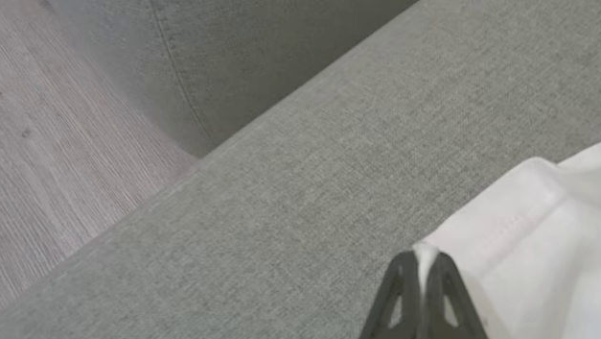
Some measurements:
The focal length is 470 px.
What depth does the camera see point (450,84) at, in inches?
6.8 in.

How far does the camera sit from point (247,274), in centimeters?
15.3 cm.

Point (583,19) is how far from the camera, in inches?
6.7 in.

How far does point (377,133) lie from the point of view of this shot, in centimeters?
16.9 cm.

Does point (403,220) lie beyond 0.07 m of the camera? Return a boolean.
True

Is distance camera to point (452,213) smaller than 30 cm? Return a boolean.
True

